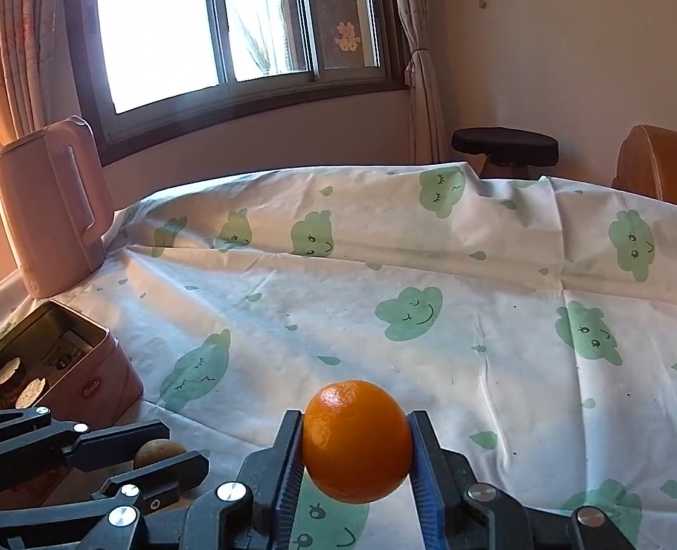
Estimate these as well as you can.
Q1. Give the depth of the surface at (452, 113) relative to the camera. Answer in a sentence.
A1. That's 228.7 centimetres.

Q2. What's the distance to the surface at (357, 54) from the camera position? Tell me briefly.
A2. Around 189.8 centimetres.

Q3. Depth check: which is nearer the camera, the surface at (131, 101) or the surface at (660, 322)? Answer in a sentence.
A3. The closer one is the surface at (660, 322).

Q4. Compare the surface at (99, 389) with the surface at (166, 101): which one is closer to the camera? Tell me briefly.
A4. The surface at (99, 389).

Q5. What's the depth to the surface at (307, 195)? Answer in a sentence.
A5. I'd say 36.1 centimetres.

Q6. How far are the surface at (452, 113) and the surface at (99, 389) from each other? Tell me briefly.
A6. ~257.7 centimetres

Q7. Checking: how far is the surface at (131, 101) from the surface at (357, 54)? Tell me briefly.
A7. Estimated: 134.1 centimetres.

